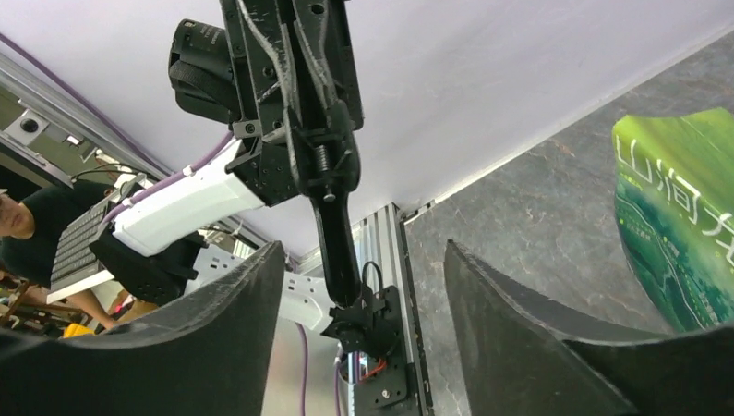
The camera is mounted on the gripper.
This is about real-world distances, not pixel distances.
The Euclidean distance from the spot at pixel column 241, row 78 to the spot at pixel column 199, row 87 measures 9.2 cm.
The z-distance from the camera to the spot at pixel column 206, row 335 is 7.8 cm.
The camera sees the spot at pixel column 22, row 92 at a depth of 63.9 cm.
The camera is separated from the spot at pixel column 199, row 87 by 30.7 cm.
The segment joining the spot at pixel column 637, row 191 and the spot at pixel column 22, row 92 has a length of 87.1 cm.
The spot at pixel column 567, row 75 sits 68.7 cm from the camera.
